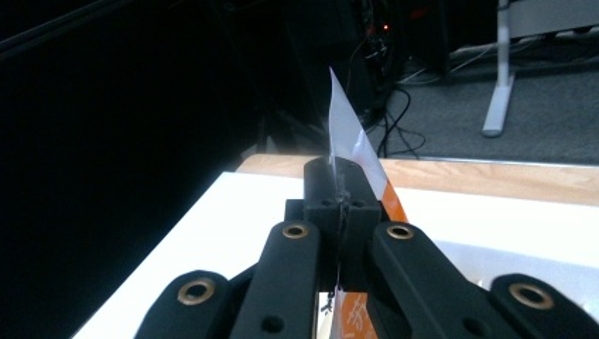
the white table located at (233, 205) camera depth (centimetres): 51
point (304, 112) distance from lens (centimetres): 169
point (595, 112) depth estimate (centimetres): 117
